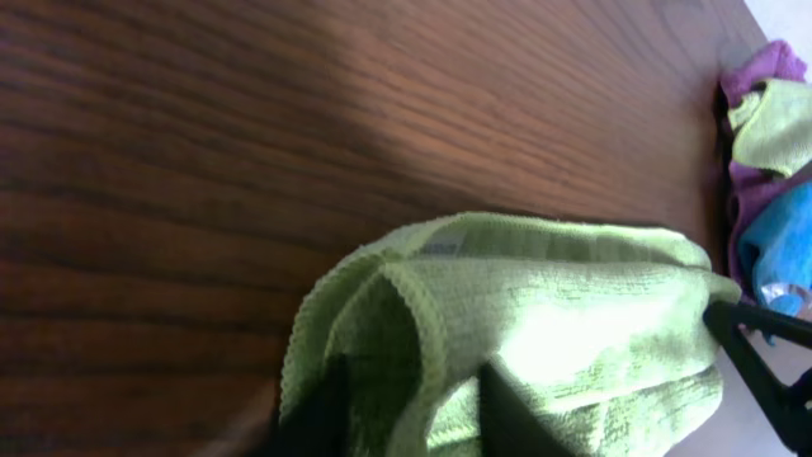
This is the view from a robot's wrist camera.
Straight-line distance, gripper fingertips to the blue cloth at column 777, row 240, in cm? 36.0cm
